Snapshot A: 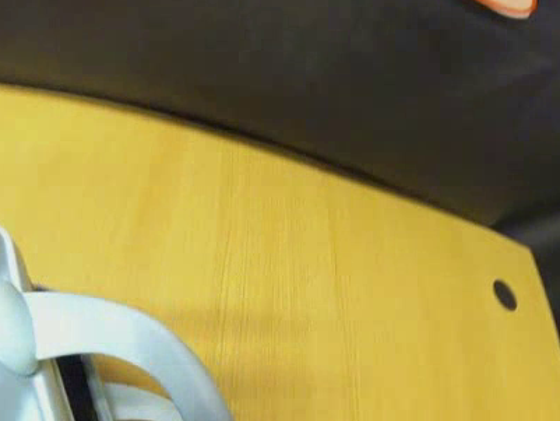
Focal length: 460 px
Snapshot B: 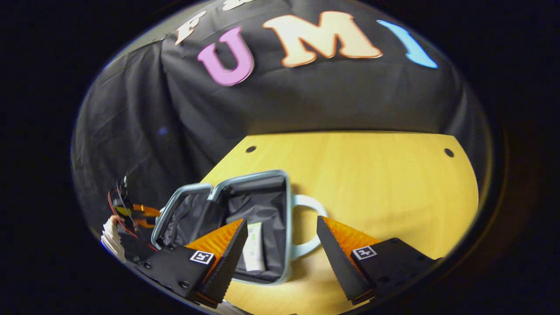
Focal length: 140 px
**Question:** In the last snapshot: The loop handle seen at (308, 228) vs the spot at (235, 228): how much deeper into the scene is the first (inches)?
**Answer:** 5.9

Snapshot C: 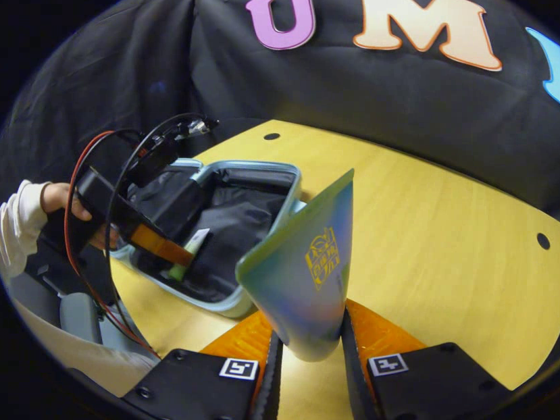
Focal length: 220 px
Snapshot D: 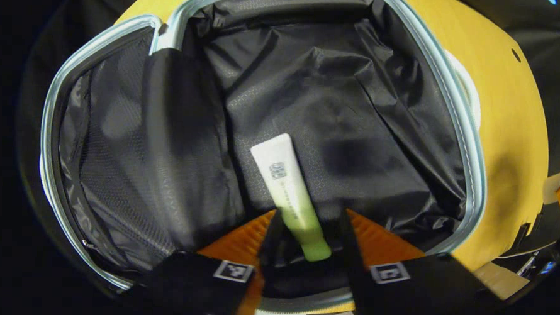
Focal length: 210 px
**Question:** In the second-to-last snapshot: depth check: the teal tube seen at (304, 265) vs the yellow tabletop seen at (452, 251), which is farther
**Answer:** yellow tabletop

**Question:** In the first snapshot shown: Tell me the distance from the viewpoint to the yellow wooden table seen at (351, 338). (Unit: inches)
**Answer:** 15.9

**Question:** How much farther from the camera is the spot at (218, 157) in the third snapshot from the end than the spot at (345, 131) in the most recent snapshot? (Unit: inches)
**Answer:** 28.0

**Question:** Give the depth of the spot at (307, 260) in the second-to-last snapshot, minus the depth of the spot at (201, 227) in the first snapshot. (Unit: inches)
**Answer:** -13.6

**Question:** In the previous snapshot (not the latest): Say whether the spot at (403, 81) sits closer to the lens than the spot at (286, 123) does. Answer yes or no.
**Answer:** Yes

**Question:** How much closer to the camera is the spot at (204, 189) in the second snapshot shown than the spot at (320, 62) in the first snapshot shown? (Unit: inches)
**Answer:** 2.7

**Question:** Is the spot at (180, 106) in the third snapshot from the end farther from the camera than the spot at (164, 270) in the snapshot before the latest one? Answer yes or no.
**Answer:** Yes

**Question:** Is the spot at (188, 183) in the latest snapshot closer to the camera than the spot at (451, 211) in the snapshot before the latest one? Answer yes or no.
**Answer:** Yes

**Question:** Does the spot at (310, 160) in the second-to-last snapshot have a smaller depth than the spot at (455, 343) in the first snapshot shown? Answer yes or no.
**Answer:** No

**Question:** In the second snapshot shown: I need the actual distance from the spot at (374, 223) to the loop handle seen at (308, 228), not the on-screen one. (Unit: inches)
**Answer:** 5.8

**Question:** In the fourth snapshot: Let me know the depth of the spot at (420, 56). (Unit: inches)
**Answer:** 5.1

